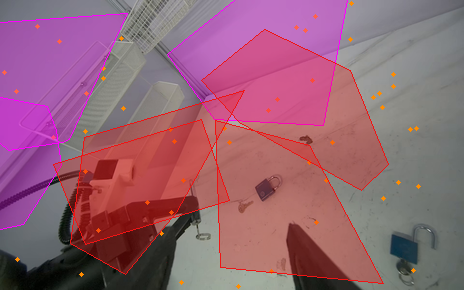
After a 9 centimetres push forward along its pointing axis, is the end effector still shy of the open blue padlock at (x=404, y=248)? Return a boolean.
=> False
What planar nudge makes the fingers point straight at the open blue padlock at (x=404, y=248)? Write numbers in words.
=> Twenty-three centimetres to the right / thirteen centimetres down
